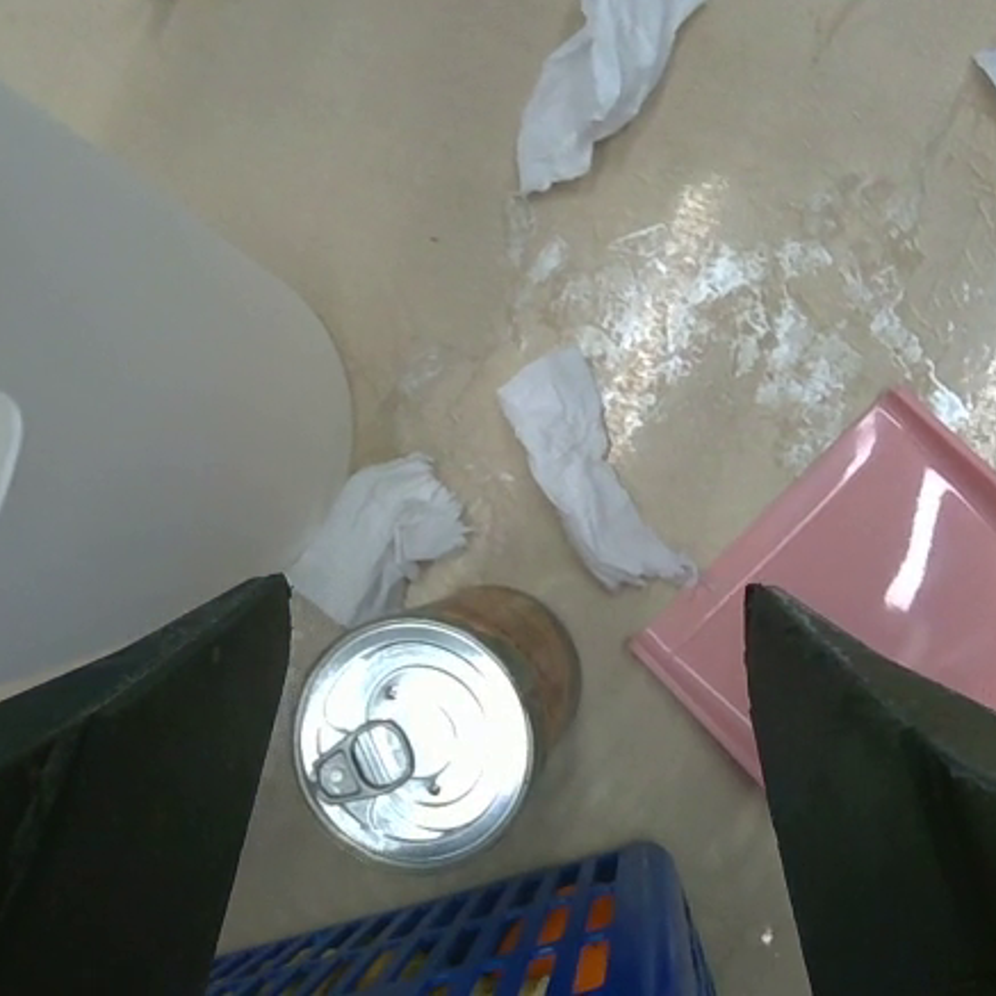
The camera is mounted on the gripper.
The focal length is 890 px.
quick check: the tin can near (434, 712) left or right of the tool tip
left
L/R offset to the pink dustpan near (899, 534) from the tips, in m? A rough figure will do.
right: 0.14 meters
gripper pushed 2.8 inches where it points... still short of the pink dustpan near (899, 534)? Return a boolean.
true
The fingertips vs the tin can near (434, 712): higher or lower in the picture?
higher
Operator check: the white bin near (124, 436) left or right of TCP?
left
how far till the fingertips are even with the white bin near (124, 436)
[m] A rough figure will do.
0.07 meters
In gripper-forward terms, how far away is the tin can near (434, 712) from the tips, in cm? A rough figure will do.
4 centimeters
